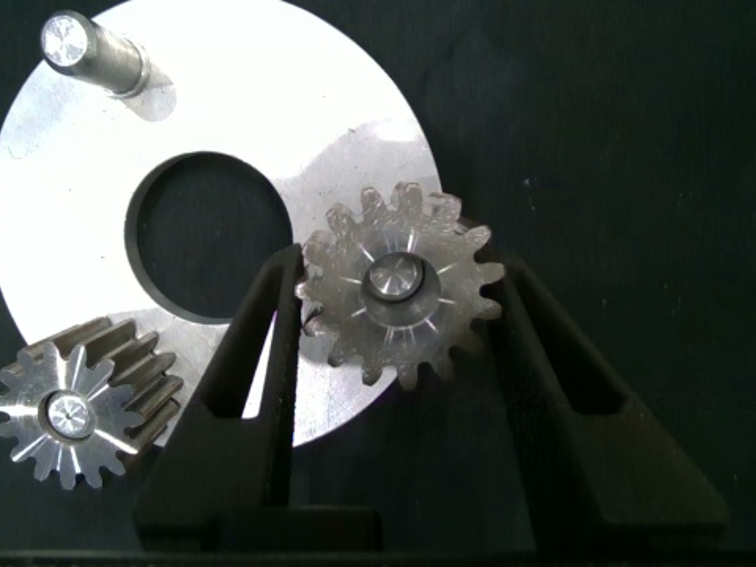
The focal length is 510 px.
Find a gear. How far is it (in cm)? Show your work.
Position in the image: (396, 276)
Edges: (390, 365), (413, 184)
Span in pixels = sqrt((413 - 390)^2 + (365 - 184)^2) = 182 px
Actual span ≈ 3.7 cm
Depth = focal length * actual span / span in pixels = 510 * 3.7 / 182 = 10.4 cm
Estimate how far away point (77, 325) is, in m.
0.144
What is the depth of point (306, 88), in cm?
13.9
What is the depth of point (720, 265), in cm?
14.5
